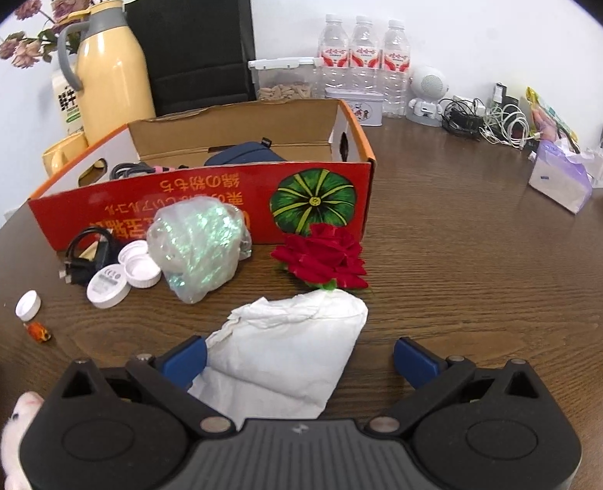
11 cm: is point 366,193 farther than that from the camera? -> yes
What distance is point 158,149 from the camera at? -> The depth is 39.7 cm.
Compute the depth of point 465,387 in camera coordinates. -> Its depth is about 7.0 cm.
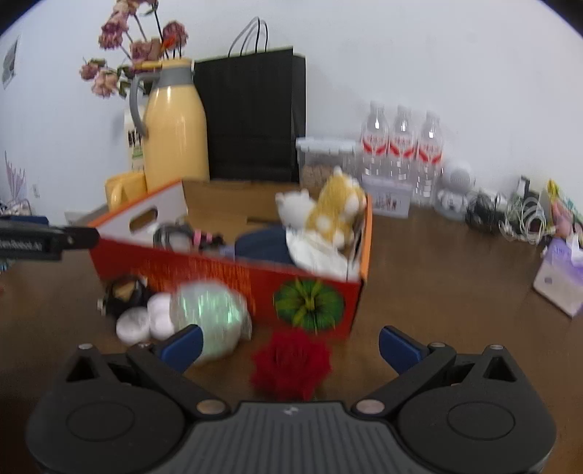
20 cm: is point 468,274 farther than that from the camera? -> yes
What distance is point 268,44 from the camera at? -> The depth is 50.5 cm.
Compute the depth of point 188,370 in camera coordinates. -> Its depth is about 20.0 cm.
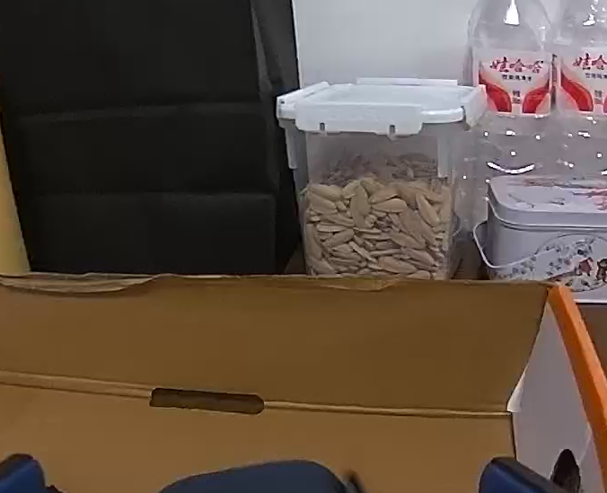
70 cm: is point 329,28 farther than that from the camera? -> no
What distance is point 497,48 from the camera at? -> The depth is 45.4 cm.
Compute the depth of point 228,215 in camera coordinates. -> Its depth is about 45.3 cm.
